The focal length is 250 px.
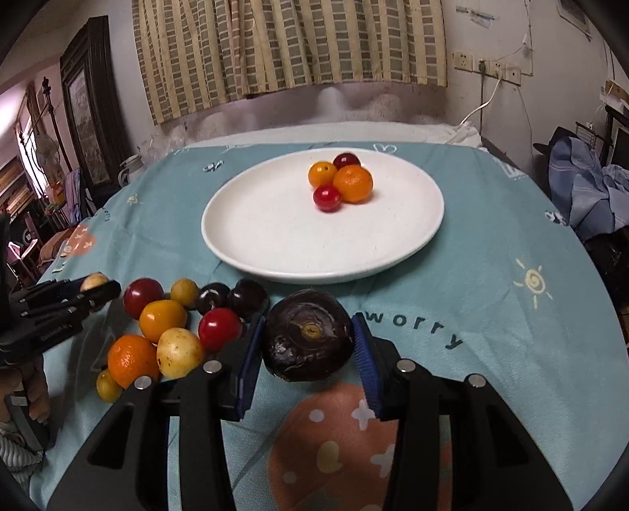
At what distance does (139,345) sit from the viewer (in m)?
0.135

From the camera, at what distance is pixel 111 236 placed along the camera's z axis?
295 mm

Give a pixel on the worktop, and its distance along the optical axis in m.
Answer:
(493,277), 0.156 m

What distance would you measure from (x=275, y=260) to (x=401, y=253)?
11.0 cm

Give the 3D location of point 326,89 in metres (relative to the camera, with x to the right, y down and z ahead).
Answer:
(0.056, -0.715, 0.877)

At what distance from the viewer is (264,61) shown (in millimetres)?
702

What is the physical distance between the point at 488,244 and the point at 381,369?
0.180 metres

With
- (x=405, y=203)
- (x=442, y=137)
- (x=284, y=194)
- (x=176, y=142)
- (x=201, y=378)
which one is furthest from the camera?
(x=176, y=142)

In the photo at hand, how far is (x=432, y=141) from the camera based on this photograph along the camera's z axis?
0.389 meters

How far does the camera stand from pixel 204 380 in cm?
6.5

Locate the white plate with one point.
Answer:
(274, 245)

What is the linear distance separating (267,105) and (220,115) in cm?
26.4

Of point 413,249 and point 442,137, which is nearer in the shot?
point 413,249

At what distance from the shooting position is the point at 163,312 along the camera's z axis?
0.523ft

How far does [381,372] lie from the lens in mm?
74

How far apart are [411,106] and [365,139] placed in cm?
64.6

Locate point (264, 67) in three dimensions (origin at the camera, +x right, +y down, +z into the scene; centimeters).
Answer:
(-18.9, -72.3, 72.1)

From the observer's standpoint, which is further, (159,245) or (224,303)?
(159,245)

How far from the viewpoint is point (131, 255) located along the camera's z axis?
268 mm
